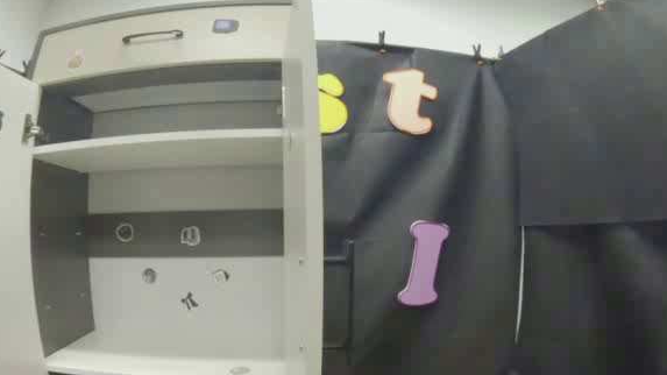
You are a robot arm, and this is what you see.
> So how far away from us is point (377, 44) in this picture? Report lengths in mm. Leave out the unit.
1307
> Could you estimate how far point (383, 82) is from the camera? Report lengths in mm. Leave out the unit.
1271
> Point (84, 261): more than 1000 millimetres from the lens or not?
no
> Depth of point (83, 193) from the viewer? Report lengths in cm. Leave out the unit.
73.8
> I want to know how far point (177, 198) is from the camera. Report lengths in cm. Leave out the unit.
82.7
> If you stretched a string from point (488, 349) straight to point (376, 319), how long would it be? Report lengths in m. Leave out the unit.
0.432
